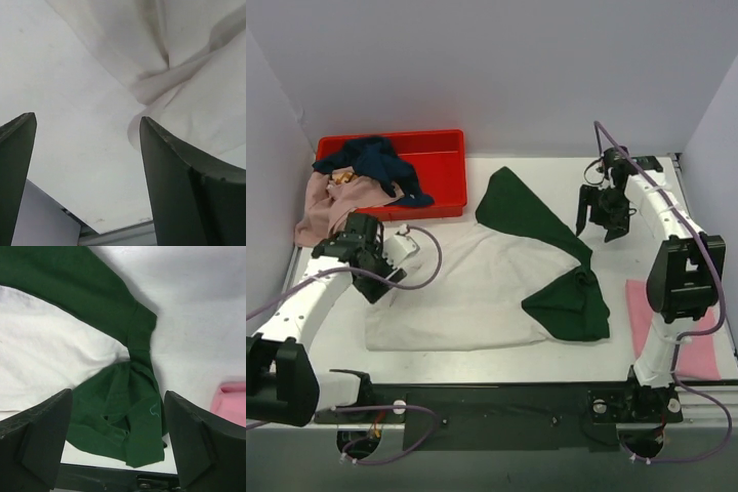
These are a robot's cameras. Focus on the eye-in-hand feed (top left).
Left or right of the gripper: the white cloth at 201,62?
right
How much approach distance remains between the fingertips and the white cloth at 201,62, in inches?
2.5
